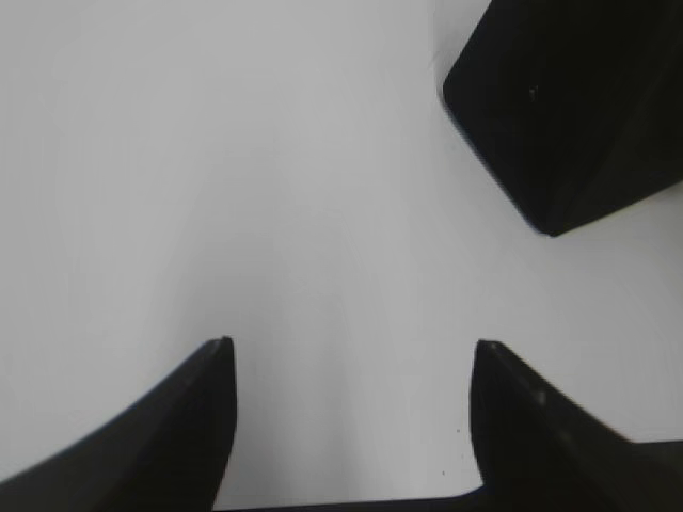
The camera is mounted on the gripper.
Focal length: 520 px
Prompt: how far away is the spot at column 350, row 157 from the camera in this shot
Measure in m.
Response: 0.41 m.

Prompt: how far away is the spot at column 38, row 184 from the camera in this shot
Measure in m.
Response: 0.40 m.

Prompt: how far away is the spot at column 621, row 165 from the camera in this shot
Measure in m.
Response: 0.34 m.

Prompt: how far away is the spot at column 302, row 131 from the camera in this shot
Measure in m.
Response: 0.42 m.

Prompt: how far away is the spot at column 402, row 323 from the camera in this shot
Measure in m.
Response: 0.36 m.

